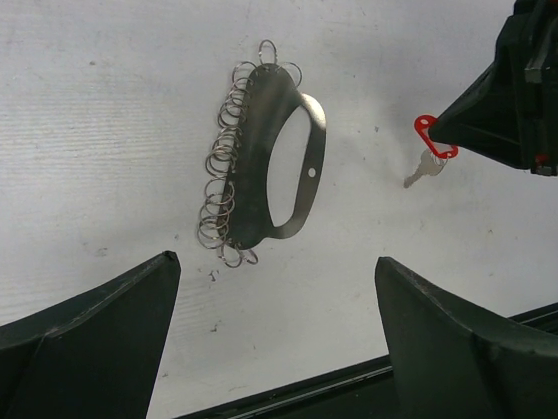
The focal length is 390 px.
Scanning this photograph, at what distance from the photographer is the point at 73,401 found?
8.0 cm

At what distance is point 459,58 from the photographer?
15.93 inches

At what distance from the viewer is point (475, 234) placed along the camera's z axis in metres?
0.42

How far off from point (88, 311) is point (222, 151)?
0.23 m

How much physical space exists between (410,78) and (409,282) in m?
0.32

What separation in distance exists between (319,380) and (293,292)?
0.292 feet

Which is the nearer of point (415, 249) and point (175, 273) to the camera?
point (175, 273)

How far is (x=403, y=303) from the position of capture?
0.11 m

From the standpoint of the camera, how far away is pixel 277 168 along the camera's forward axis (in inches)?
12.98

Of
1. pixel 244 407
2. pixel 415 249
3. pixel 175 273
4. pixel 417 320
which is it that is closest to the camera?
pixel 417 320

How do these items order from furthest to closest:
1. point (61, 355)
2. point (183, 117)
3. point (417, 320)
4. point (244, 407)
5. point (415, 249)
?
1. point (415, 249)
2. point (244, 407)
3. point (183, 117)
4. point (417, 320)
5. point (61, 355)

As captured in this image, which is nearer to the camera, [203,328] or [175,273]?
[175,273]

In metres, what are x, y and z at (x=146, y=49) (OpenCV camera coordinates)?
(-0.095, -0.115, 0.286)

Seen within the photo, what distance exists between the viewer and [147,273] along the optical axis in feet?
0.40

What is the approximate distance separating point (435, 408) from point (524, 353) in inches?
1.46

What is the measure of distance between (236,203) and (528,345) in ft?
0.86

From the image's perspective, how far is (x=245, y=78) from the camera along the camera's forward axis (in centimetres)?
31.0

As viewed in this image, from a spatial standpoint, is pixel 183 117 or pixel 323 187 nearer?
pixel 183 117

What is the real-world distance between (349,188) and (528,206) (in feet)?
0.83

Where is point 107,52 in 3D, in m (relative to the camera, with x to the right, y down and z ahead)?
(-0.119, -0.109, 0.277)

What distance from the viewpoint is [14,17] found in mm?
255

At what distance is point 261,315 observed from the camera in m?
0.33

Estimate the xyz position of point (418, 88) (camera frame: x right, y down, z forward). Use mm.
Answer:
(137, -119, 385)
